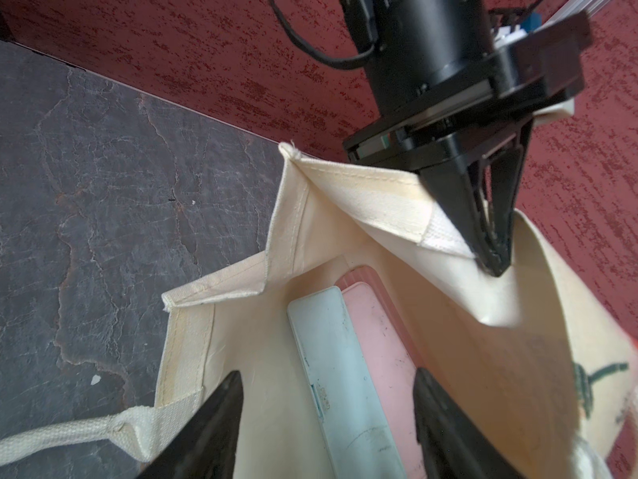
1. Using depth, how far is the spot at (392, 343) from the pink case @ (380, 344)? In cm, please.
~1.5 centimetres.
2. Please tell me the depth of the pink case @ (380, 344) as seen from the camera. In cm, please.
~31.4 centimetres.
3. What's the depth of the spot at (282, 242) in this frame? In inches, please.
~5.9 inches.
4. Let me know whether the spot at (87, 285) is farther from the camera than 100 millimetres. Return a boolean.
True
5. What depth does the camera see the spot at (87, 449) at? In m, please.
~0.196 metres.
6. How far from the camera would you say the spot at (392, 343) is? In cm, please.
~31.5 centimetres.
